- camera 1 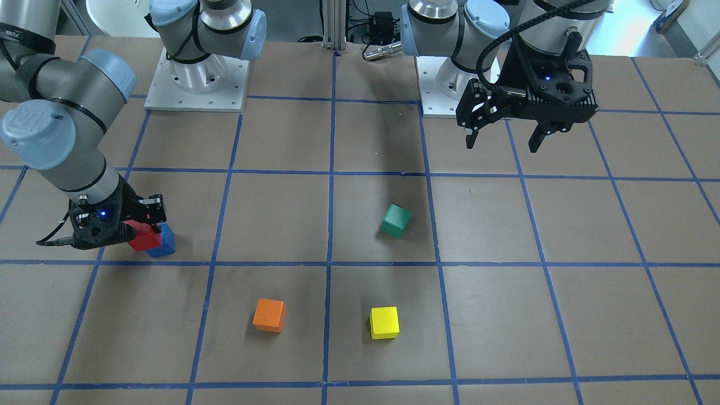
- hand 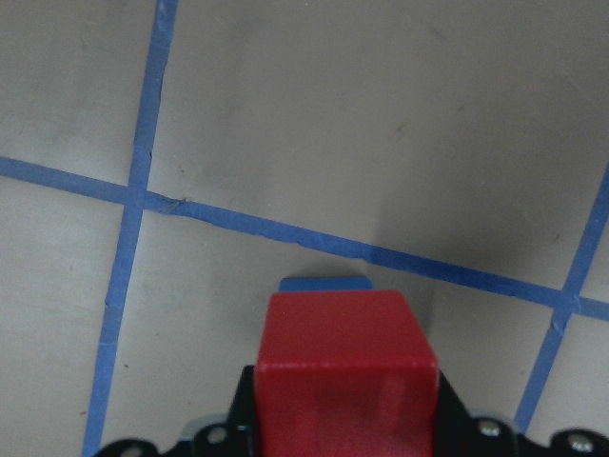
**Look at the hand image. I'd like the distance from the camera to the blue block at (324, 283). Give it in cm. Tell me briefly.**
In camera coordinates, the blue block at (324, 283) has a depth of 23.2 centimetres.

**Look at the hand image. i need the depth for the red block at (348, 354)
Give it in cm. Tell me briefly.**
The red block at (348, 354) sits 12.9 centimetres from the camera.

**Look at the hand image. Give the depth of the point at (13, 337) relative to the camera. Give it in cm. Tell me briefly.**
The camera is separated from the point at (13, 337) by 24.5 centimetres.

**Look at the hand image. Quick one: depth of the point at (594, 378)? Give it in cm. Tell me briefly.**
From where the picture was taken, the point at (594, 378) is about 24.9 centimetres away.

